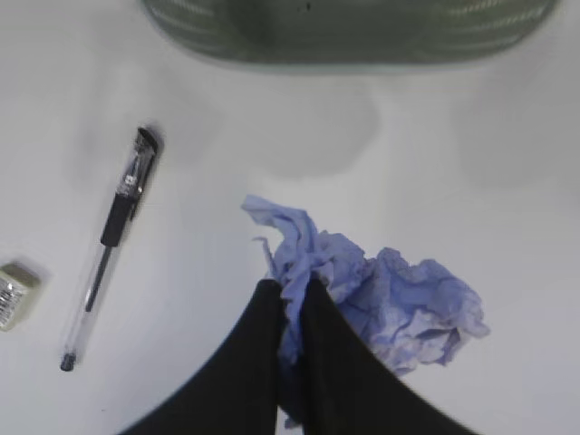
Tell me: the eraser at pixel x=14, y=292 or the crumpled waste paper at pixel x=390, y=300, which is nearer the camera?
crumpled waste paper

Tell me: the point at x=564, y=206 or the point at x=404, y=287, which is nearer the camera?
point at x=404, y=287

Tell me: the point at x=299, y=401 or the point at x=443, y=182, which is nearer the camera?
point at x=299, y=401

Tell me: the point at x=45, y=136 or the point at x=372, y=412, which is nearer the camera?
point at x=372, y=412

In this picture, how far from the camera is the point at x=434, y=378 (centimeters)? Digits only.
26.8

